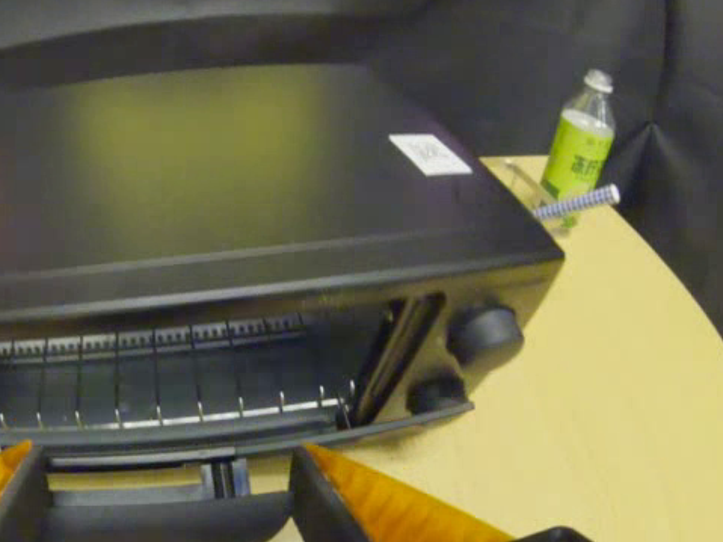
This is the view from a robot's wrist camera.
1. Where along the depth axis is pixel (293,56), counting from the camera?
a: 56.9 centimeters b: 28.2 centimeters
a
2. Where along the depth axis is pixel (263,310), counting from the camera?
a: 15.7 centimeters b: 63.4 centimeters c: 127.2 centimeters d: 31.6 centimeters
a
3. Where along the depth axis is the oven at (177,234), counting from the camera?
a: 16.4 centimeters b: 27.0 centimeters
a
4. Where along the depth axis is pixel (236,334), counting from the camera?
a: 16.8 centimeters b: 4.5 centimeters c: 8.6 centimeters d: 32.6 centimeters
d
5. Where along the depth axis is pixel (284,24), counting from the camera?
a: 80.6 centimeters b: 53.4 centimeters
b
